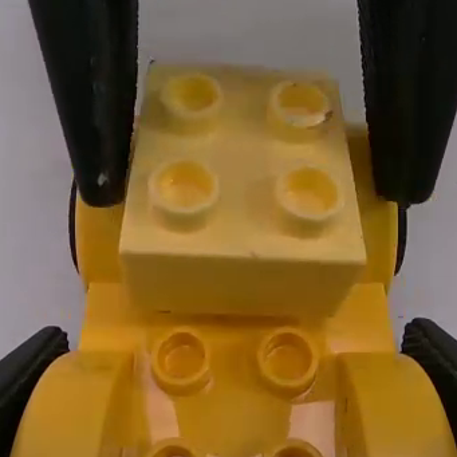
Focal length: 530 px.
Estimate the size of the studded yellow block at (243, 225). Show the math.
Physical size ~ 4.0 cm
Opposite edges: (240, 314), (249, 69)
Size in the image = sqrt((249 - 240)**2 + (314 - 69)**2) = 245 px
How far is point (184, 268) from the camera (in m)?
0.073
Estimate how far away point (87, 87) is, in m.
0.070
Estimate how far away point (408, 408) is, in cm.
6.8
